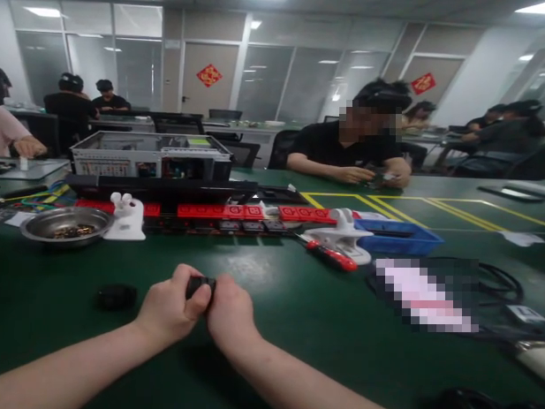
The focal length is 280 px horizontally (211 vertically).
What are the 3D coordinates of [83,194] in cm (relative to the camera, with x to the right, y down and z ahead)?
(-40.4, -3.3, 51.6)

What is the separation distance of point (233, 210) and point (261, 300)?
281 mm

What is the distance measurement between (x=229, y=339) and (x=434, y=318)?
0.332 meters

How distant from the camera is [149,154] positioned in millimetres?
637

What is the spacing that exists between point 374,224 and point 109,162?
2.155 feet

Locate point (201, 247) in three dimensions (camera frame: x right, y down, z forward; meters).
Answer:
(-0.139, 0.115, 0.536)

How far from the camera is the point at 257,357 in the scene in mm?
239

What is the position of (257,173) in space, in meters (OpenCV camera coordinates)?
(-0.074, -0.191, 1.325)

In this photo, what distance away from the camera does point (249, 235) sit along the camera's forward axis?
613 mm

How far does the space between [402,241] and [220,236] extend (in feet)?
1.180

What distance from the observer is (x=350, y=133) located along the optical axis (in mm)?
1412

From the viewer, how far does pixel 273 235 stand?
63.5 cm

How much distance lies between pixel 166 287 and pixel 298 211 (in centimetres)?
44.5

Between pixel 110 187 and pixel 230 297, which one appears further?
pixel 110 187

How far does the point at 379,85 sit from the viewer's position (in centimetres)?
134.8

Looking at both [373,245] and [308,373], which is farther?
[373,245]

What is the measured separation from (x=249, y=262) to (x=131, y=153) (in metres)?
0.446

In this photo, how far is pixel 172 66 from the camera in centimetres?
505.3

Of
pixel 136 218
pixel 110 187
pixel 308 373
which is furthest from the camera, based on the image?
pixel 110 187

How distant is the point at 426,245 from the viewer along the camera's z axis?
66.9 centimetres

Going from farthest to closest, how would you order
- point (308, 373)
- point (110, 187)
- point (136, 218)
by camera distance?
point (110, 187)
point (136, 218)
point (308, 373)

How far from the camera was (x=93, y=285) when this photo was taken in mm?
369
